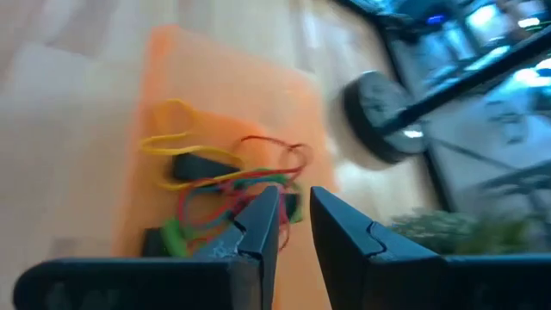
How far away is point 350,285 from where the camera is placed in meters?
0.070

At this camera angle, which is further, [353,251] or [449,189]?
[449,189]

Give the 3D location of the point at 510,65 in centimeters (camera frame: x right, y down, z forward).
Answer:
(24.8, -9.2, 29.2)

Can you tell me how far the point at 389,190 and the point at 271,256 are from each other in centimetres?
29.3

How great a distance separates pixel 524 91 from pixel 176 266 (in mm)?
5260

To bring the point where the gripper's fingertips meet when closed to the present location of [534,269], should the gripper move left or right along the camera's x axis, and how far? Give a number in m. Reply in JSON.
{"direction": "right", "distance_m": 0.023}

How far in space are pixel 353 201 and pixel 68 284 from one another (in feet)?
0.920

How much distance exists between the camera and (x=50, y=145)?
16.8 cm

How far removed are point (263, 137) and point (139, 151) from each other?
0.349 ft

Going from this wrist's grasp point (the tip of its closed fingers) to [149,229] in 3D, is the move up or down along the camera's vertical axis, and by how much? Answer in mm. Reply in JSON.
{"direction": "down", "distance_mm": 28}

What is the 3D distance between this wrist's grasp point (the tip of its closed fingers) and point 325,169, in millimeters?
184

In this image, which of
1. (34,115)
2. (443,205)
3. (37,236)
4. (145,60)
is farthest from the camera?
(443,205)

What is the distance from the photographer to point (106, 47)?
0.217 meters

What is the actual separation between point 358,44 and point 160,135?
38.0 centimetres

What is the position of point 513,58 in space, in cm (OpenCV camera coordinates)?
(24.8, -9.8, 28.9)

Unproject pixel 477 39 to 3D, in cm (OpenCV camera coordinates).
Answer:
(210.3, -117.7, 287.7)

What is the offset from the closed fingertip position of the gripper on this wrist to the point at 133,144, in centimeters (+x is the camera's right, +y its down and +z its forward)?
(-10.9, -2.5, 8.6)

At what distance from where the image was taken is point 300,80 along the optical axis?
1.094 ft

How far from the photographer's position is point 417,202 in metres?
0.353

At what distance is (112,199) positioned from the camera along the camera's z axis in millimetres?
174

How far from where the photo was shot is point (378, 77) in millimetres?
380

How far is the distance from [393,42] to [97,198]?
0.528 meters

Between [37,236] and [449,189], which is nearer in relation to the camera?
[37,236]

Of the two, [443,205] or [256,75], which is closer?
[256,75]

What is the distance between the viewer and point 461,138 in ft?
9.253

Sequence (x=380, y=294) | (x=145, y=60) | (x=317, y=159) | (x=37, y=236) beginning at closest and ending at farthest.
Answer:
(x=380, y=294)
(x=37, y=236)
(x=145, y=60)
(x=317, y=159)

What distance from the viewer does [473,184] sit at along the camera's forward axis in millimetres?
2488
